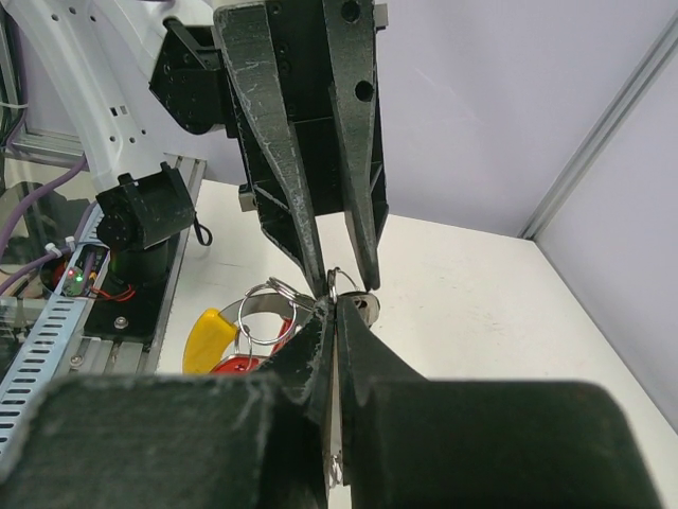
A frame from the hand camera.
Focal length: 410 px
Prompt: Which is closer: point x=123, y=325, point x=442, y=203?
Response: point x=123, y=325

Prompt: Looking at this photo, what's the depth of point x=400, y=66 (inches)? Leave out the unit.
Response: 26.9

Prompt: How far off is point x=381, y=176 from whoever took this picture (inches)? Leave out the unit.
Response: 8.5

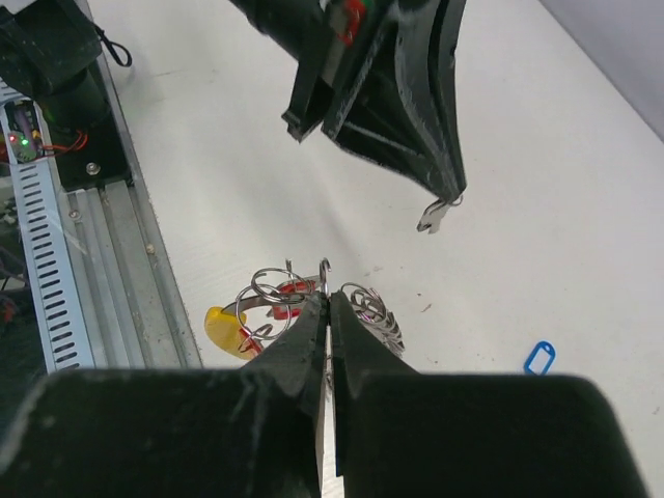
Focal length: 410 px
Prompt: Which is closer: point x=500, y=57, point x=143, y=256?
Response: point x=143, y=256

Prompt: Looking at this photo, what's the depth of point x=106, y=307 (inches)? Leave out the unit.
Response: 15.4

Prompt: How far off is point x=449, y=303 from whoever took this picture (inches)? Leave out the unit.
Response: 17.4

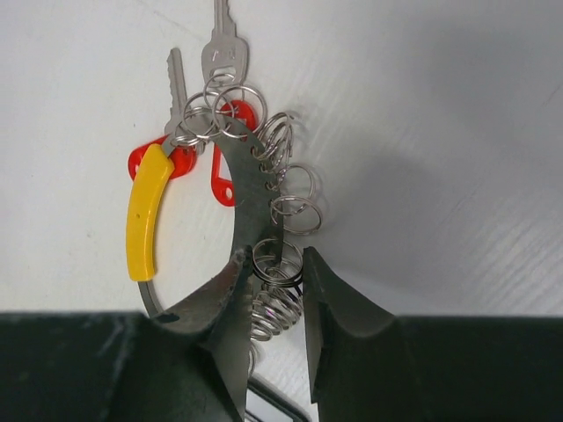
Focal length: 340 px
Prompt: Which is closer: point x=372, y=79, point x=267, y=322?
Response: point x=372, y=79

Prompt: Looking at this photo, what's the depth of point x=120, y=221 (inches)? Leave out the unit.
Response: 7.9

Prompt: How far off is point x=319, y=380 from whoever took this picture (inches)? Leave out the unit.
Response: 3.4

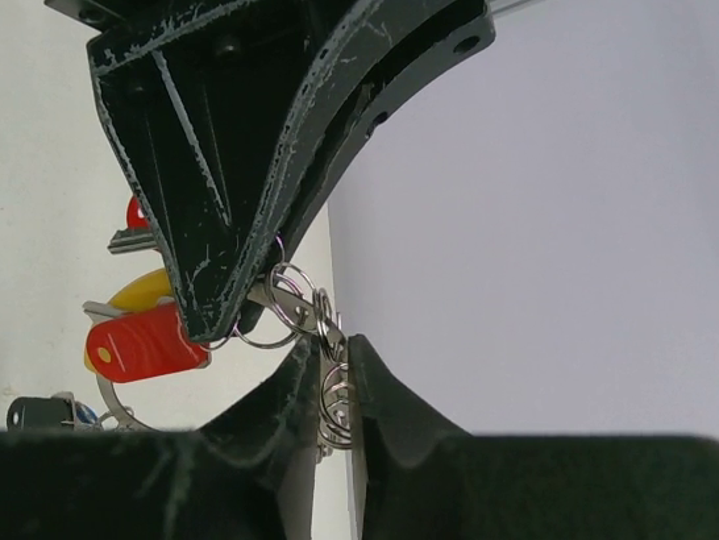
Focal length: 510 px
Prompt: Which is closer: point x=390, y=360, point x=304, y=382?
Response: point x=304, y=382

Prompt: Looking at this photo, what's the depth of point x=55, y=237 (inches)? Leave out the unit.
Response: 14.5

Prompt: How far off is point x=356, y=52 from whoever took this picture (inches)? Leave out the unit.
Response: 4.6

